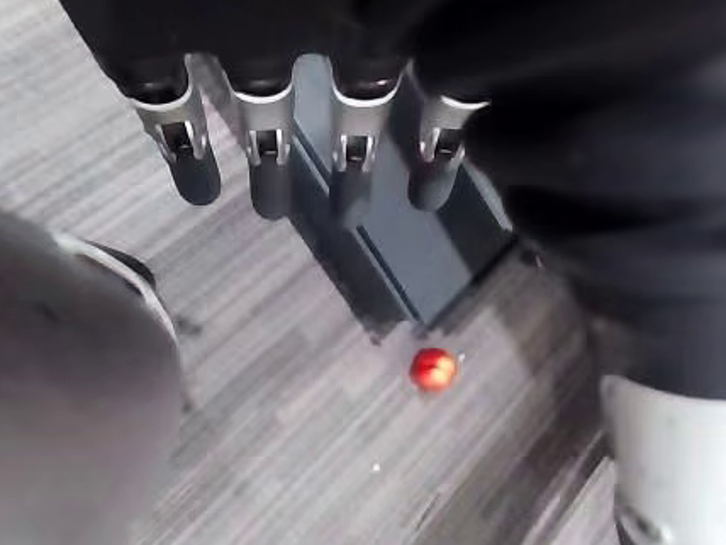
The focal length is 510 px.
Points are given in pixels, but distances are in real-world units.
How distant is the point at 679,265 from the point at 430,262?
0.50 m

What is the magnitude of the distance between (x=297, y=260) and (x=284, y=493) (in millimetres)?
295

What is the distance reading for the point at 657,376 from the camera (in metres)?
0.11

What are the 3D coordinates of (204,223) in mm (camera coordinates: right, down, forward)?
(-187, -57, 608)

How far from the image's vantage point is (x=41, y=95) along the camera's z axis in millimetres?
540

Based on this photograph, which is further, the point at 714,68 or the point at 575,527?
the point at 575,527

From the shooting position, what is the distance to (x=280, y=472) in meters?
0.62

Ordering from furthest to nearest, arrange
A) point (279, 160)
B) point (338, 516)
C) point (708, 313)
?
point (338, 516) > point (279, 160) > point (708, 313)

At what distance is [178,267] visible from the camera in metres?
0.59

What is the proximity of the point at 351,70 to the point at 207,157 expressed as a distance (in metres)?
0.06

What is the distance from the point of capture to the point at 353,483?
66.2 cm

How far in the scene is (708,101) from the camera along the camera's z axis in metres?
0.07

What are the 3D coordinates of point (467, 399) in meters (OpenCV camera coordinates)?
(0.157, 0.192, 0.770)

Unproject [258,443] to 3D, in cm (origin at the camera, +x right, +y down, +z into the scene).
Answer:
(-12.8, 21.1, 60.8)

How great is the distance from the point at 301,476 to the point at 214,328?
8.60 inches

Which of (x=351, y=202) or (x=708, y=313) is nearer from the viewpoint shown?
(x=708, y=313)

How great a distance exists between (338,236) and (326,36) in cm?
51.1

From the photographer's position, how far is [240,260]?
0.62 metres

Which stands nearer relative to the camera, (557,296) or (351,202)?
(351,202)

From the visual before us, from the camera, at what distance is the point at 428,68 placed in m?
0.07

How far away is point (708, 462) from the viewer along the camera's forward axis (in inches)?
4.50

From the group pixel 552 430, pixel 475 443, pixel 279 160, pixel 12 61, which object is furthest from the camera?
pixel 552 430

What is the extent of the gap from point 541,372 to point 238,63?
2.767ft
